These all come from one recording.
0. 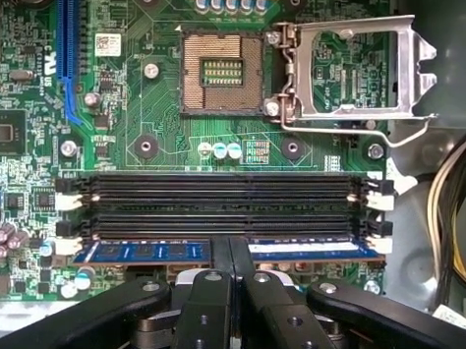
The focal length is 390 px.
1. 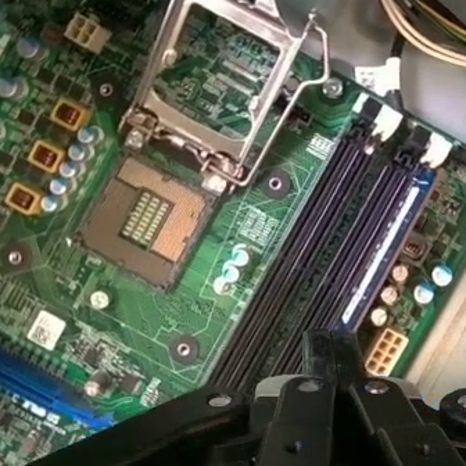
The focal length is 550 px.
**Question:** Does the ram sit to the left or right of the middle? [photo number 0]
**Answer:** left

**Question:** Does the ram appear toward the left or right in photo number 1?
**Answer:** right

